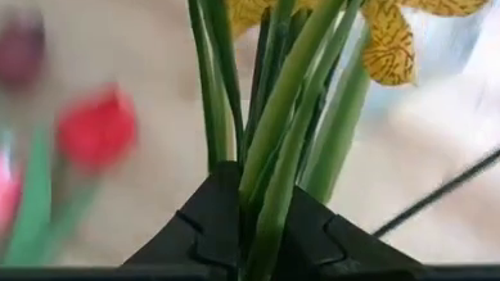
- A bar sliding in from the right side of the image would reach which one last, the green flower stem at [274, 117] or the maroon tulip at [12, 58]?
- the maroon tulip
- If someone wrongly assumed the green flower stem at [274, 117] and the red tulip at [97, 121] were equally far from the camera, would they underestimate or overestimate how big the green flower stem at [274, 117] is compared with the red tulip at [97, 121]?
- overestimate
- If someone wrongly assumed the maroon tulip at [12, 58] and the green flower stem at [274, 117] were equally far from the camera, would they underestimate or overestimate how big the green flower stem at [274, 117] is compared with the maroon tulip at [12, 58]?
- overestimate
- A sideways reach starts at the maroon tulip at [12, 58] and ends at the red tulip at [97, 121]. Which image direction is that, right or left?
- right
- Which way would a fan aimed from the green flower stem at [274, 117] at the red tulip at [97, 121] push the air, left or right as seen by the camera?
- left
